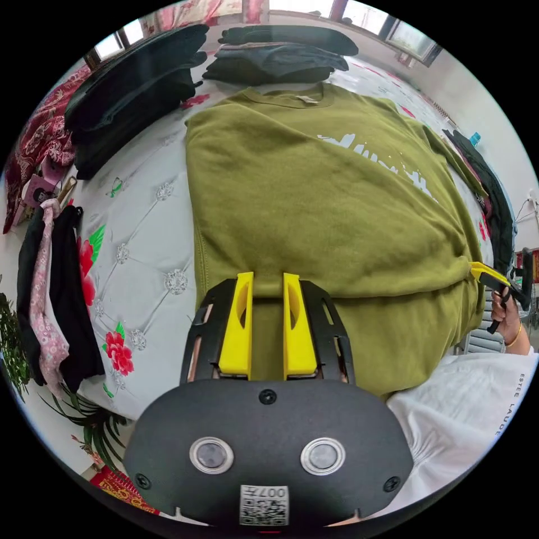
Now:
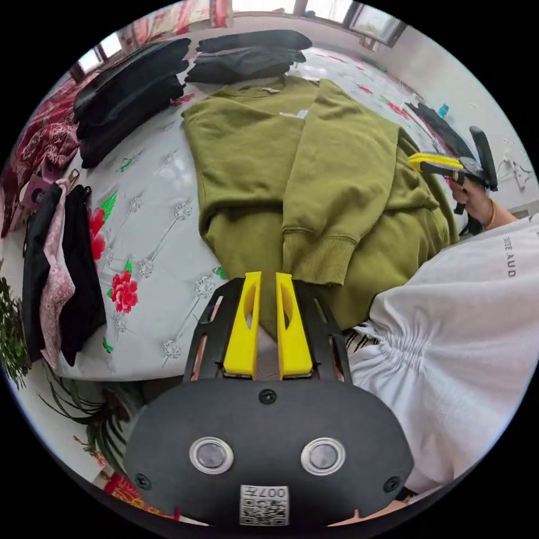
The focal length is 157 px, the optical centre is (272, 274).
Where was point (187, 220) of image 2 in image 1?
[181, 296]
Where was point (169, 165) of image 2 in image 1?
[161, 202]
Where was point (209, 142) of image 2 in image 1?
[213, 176]
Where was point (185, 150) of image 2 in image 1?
[182, 183]
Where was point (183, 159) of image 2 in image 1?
[179, 196]
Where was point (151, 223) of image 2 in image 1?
[140, 286]
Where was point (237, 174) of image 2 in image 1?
[249, 243]
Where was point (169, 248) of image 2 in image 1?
[162, 326]
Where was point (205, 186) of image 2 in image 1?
[203, 257]
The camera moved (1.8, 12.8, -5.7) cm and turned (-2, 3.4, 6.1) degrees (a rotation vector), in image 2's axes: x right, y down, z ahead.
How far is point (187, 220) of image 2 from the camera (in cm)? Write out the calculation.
In image 1: (181, 296)
Lens distortion: too large to triangulate
Depth: about 24.0 cm
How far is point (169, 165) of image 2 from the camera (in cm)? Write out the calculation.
In image 1: (161, 202)
Lens distortion: too large to triangulate
Depth: about 24.1 cm
